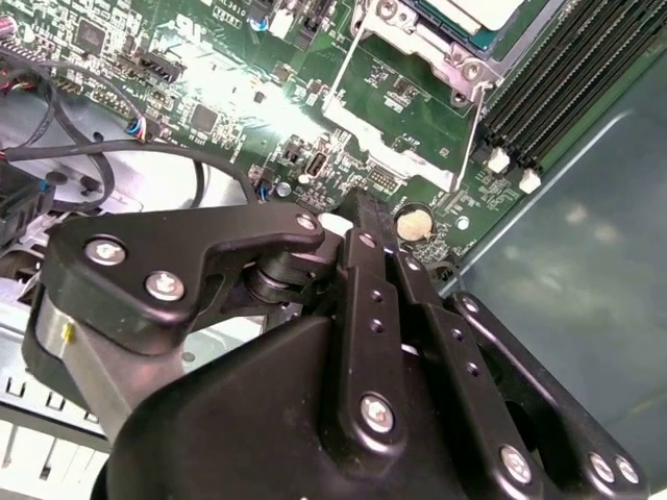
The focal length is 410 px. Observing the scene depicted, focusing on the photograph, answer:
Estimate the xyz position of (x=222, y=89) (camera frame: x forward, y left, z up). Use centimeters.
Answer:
(19.8, 5.3, 7.6)

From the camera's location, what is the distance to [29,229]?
0.206 m

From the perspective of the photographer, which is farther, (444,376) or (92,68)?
(92,68)

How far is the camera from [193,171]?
236 mm

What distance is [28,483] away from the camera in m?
0.458

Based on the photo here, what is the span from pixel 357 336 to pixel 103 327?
0.144 feet

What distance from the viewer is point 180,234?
85 mm

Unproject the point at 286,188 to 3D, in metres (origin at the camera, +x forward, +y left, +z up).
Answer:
(0.225, 0.025, 0.032)

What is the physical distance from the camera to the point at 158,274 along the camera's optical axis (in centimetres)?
7.3

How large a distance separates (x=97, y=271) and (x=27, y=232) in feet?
0.587

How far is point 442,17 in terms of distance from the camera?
17.3cm

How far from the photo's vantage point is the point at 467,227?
0.236m

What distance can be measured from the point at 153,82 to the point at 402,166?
130 mm

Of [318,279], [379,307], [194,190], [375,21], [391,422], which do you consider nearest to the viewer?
[391,422]

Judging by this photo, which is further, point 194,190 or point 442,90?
point 194,190

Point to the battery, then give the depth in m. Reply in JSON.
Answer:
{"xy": [415, 220], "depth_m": 0.228}

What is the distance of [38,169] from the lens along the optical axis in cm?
23.7

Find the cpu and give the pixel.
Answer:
[470, 9]

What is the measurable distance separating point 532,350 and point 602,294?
3.7 centimetres
